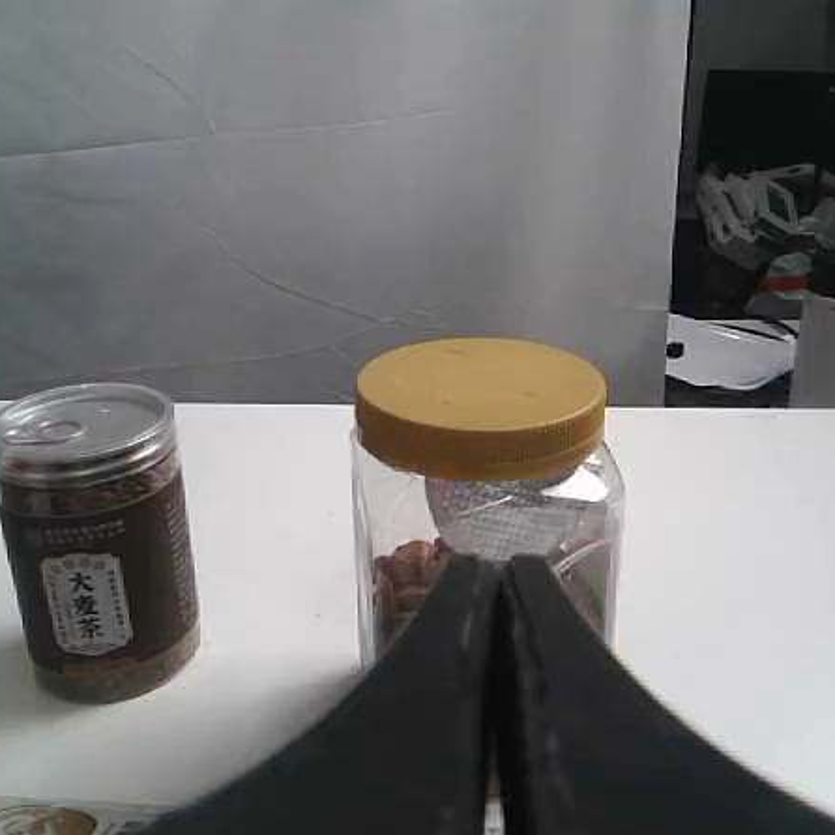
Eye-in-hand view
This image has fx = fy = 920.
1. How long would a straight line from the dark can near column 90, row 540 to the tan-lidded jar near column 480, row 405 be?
182 mm.
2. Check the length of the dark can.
144 mm.
